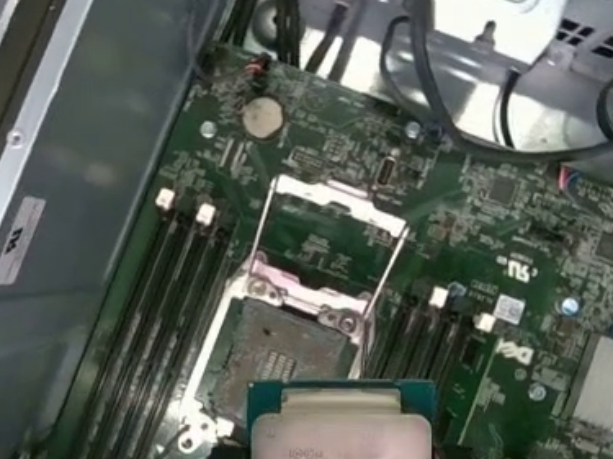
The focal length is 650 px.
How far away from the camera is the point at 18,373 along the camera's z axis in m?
0.255

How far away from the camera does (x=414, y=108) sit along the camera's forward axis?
12.74 inches

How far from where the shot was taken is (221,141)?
321mm

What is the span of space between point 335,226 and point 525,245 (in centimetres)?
9.3

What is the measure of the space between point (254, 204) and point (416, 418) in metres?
0.182

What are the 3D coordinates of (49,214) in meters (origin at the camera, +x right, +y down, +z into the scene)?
(-0.089, -0.005, 0.225)

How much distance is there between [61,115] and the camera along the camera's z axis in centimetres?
19.8

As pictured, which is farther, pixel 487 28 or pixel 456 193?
pixel 456 193

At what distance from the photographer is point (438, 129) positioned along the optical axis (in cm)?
31.6

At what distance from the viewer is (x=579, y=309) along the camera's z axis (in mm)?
313

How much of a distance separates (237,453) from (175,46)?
7.66 inches

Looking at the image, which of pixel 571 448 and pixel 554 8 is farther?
pixel 571 448

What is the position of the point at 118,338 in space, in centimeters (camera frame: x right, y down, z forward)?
(-9.1, 5.3, 31.4)

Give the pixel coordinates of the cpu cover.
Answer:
[337,201]

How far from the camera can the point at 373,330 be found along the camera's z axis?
313 millimetres

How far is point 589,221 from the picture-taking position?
1.040ft

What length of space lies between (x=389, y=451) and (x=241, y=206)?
18.6cm
